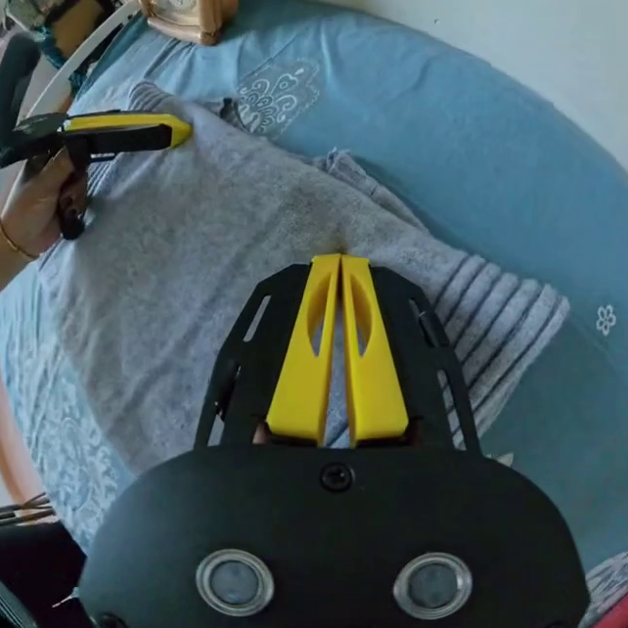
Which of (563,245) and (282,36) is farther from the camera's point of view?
(282,36)

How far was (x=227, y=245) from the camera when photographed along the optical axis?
20.3 cm

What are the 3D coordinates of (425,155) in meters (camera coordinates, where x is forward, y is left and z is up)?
(0.184, -0.089, 0.127)

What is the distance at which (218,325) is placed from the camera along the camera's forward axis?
198 mm

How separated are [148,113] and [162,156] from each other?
4.9 cm

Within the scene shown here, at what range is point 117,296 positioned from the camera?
0.762ft

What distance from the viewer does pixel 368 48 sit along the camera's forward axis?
0.650 feet

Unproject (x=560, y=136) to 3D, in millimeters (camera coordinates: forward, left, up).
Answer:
(146, -225, 151)

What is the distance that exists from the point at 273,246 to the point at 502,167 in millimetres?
196

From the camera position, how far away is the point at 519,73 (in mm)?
151

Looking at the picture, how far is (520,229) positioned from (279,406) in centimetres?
20.8

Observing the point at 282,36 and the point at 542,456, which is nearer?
the point at 542,456

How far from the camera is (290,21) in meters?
0.227

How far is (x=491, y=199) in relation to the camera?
0.556 ft

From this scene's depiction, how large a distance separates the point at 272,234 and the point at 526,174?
21.4 centimetres

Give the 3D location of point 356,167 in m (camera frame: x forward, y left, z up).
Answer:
(0.191, -0.032, 0.113)

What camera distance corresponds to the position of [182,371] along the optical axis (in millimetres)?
204

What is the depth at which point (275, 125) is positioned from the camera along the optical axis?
22.3 cm

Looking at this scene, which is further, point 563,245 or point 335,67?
point 335,67

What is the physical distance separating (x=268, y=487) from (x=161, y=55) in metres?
0.604

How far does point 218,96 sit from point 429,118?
241 millimetres
